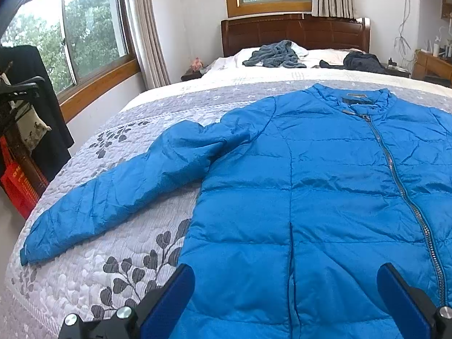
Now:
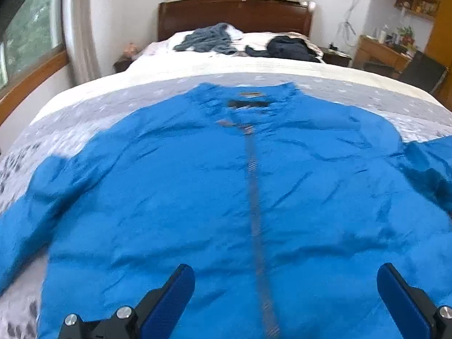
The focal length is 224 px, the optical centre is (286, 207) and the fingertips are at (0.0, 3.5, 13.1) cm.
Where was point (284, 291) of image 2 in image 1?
[427, 207]
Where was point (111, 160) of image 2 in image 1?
[259, 127]
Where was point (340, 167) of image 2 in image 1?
[435, 145]
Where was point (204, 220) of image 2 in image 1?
[359, 165]
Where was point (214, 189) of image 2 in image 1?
[358, 150]
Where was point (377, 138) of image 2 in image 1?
out of view
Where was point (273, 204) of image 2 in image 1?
[402, 161]
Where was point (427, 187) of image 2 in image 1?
out of view
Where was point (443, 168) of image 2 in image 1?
out of view
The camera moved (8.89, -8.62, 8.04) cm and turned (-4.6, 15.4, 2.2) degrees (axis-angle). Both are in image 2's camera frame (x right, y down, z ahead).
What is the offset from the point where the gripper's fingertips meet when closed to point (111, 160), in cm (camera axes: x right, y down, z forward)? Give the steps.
Match in image 1: (259, 127)
Lens distortion: too large to triangulate
Estimated depth ≈ 21.7 cm
Right of the camera ≈ -22.3 cm
Down from the camera ≈ -6.0 cm
From the fingertips = (right, down, depth) − fingertips = (-22.3, -6.0, 21.7) − (0.0, 3.5, 13.1) = (-22.3, -9.5, 8.6) cm
Between the fingers? no
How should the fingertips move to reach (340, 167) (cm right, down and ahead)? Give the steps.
Match in image 1: (435, 145)
Lens distortion: too large to triangulate
Estimated depth ≈ 25.4 cm
Right of the camera ≈ 6.4 cm
Down from the camera ≈ -4.7 cm
From the fingertips = (right, down, depth) − fingertips = (6.4, -4.7, 25.4) − (0.0, 3.5, 13.1) = (6.4, -8.2, 12.3) cm
Between the fingers? no
